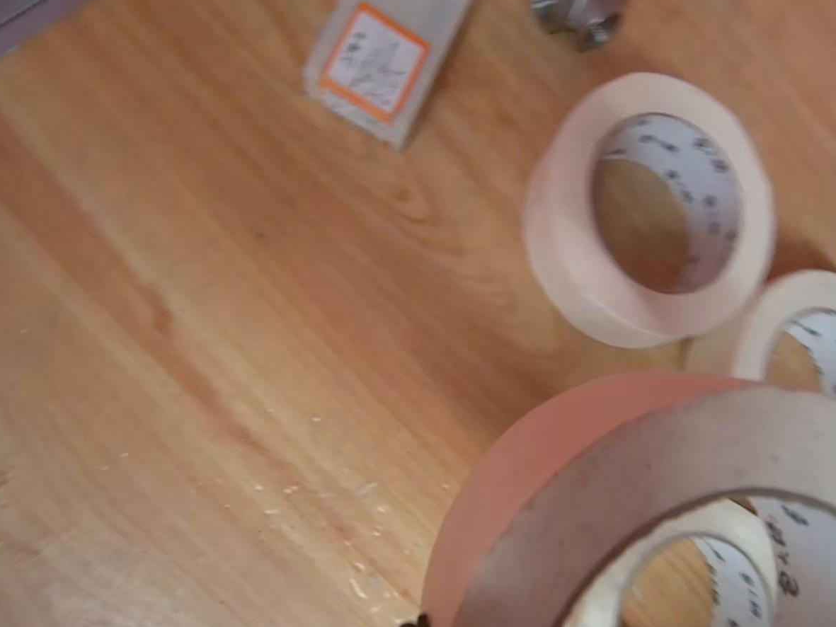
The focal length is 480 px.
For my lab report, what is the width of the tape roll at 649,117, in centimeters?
It's about 12.2 centimeters across.
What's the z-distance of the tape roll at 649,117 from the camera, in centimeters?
22.5 centimeters from the camera.
